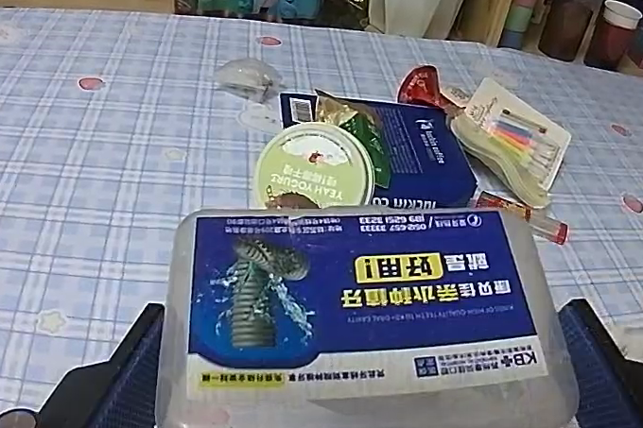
> For a grab at the centre of this view, which way would the grab be too far relative to the blue box at (419,153), right or left?
left
> With a horizontal ruler's zero at the left edge of the photo, which has the smaller reading, the candle packet at (513,134) or the green yogurt lid?
the green yogurt lid
> If x-coordinates increased from the right edge toward the left edge, would the candle packet at (513,134) have a higher x-coordinate than the green yogurt lid?
no
